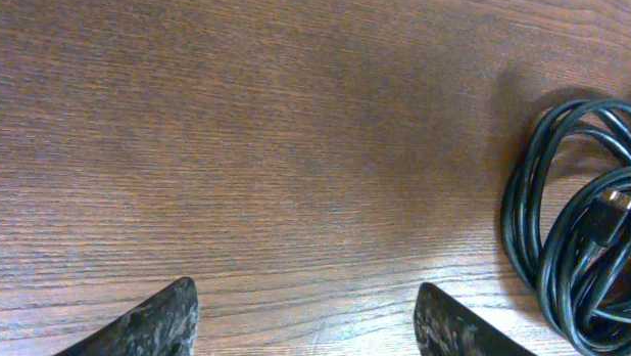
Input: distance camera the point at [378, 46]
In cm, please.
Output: 16.1 cm
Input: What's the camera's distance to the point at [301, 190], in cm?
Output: 15.4 cm
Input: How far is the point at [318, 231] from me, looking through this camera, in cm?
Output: 15.6 cm
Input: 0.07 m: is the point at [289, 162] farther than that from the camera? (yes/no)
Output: Yes
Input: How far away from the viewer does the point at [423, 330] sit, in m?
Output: 0.089 m
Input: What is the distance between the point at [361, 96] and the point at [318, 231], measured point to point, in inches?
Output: 2.7 in
